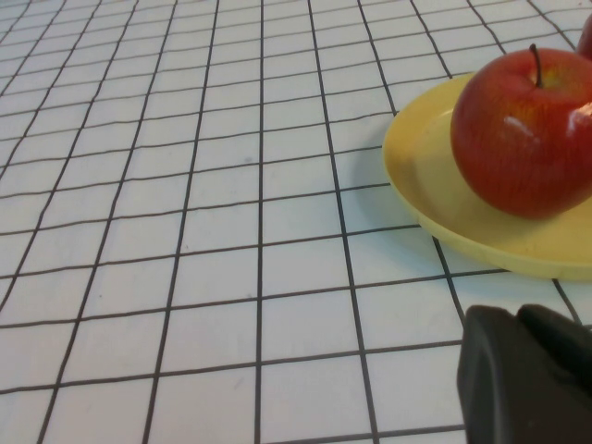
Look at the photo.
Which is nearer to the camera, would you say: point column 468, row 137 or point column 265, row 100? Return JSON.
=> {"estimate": "point column 468, row 137"}
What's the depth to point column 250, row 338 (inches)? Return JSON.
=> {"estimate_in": 10.9}
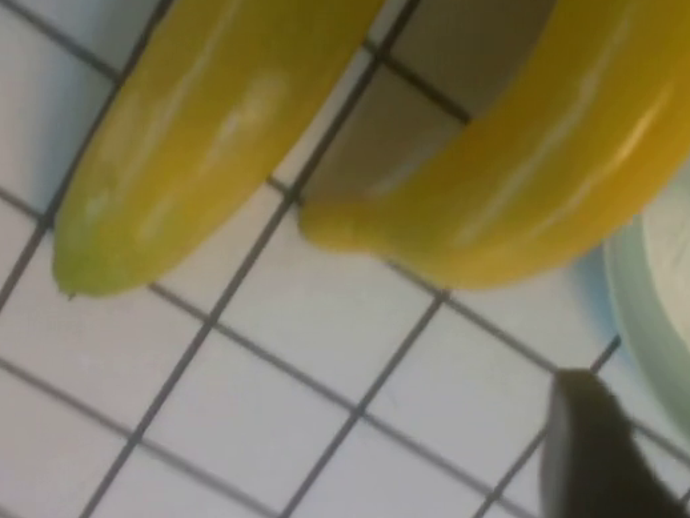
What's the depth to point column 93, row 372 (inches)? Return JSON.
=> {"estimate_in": 8.9}
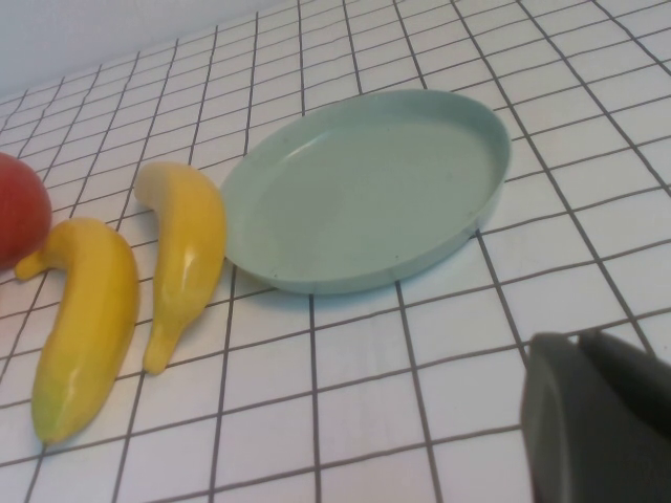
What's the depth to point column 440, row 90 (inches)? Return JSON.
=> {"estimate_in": 19.8}
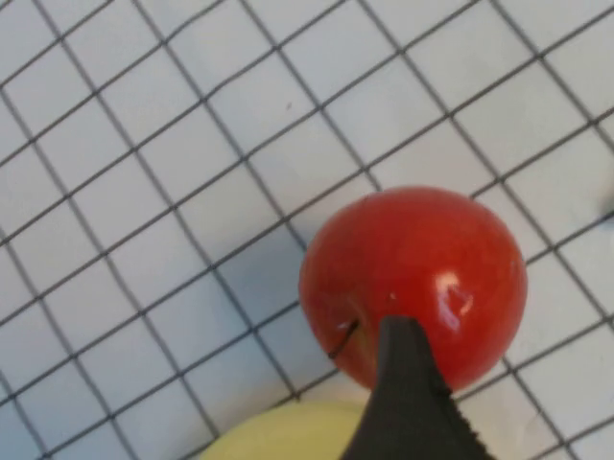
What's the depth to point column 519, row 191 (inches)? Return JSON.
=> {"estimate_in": 10.1}
